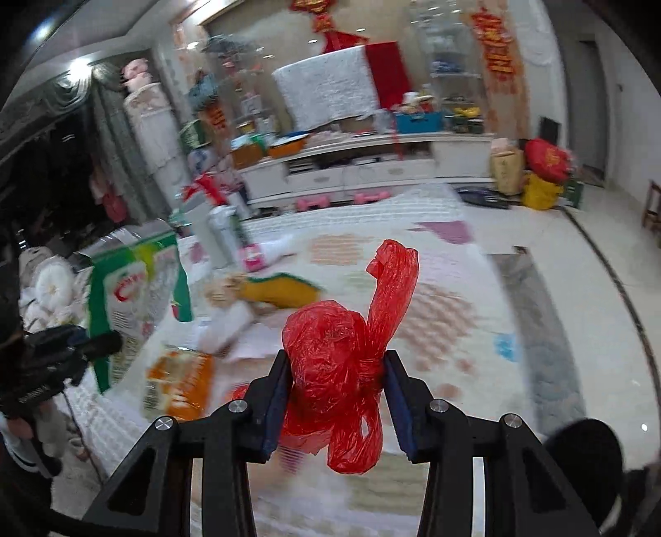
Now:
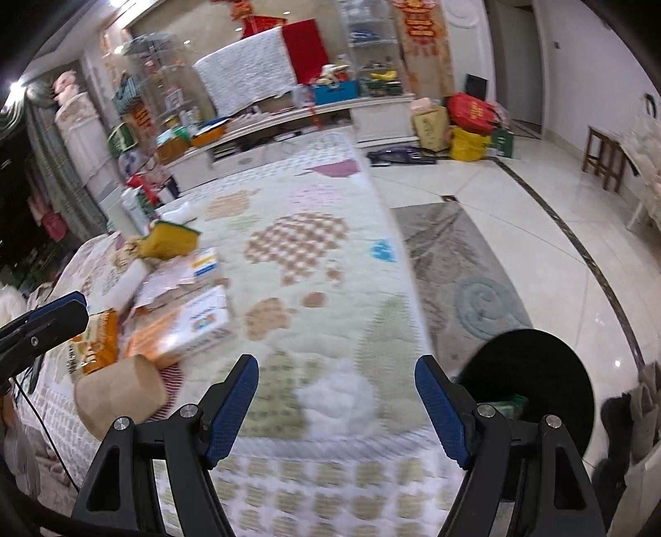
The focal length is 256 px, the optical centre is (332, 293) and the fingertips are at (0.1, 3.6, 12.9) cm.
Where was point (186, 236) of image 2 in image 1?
[308, 293]
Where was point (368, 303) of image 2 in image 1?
[497, 403]
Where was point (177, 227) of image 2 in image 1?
[301, 284]
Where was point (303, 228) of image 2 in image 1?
[432, 306]
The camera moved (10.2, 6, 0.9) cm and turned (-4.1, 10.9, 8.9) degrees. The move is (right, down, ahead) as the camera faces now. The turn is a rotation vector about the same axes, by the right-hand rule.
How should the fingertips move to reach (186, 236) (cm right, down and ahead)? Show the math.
In image 1: (308, 293)
Lens distortion: too large to triangulate
Estimated depth ≈ 28.2 cm
Right of the camera ≈ -18.6 cm
Down from the camera ≈ -7.3 cm
From the fingertips = (right, down, depth) - fingertips = (-18.6, -7.3, 28.2) - (0.1, 3.6, 12.9) = (-18.7, -10.9, 15.3) cm
If I closed now, would that point be between the fingertips? no
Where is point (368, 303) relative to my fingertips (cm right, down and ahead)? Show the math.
In image 1: (497, 403)
Lens distortion: too large to triangulate
Estimated depth ≈ 22.2 cm
Right of the camera = (x - centre x) * depth / focal length = (368 - 332) * 22.2 / 256 = 3.1 cm
Down from the camera = (y - centre y) * depth / focal length = (303 - 293) * 22.2 / 256 = 0.9 cm
From the fingertips = (right, down, depth) - fingertips = (3.1, 0.9, 22.2) - (0.1, 3.6, 12.9) = (3.0, -2.7, 9.3) cm
If I closed now, would that point be between the fingertips? no
